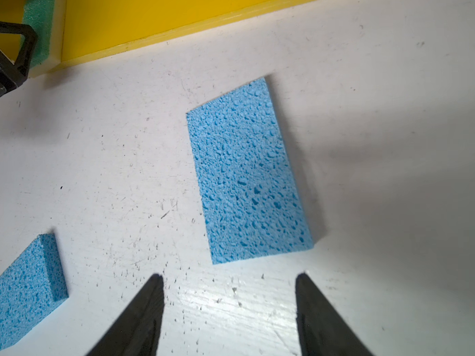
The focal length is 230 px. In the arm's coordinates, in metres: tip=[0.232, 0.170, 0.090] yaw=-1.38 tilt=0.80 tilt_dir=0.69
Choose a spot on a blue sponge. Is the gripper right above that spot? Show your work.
Blue sponge: at (256, 224)
Going straight down, the gripper lands at: (271, 254)
Error right in the image ≈ -0.010 m
Error up in the image ≈ 0.017 m
Image right, in the arm's axes = (cos(yaw), sin(yaw)) = (cos(-1.38), sin(-1.38)) = (0.190, -0.982)
Image up, in the arm's axes = (-sin(yaw), cos(yaw)) = (0.982, 0.190)
Move = error right × image right + error up × image up = -0.010 × (0.190, -0.982) + 0.017 × (0.982, 0.190) = (0.015, 0.013) m
Goal = tip + move = (0.232, 0.170) + (0.015, 0.013) = (0.247, 0.183) m
Distance to move = √(0.015² + 0.013²) = 0.01985 m
Lined up (within 0.02 m)? 0.01985 < 0.02, so yes
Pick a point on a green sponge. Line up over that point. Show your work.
Green sponge: at (44, 16)
Going straight down, the gripper lands at: (271, 254)
Error right in the image ≈ -0.293 m
Error up in the image ≈ 0.265 m
Image right, in the arm's axes = (cos(yaw), sin(yaw)) = (cos(-1.38), sin(-1.38)) = (0.190, -0.982)
Image up, in the arm's axes = (-sin(yaw), cos(yaw)) = (0.982, 0.190)
Move = error right × image right + error up × image up = -0.293 × (0.190, -0.982) + 0.265 × (0.982, 0.190) = (0.205, 0.338) m
Goal = tip + move = (0.232, 0.170) + (0.205, 0.338) = (0.437, 0.508) m
Distance to move = √(0.205² + 0.338²) = 0.395 m
Lined up to begin with (within 0.02 m)? 0.395 ≥ 0.02, so no
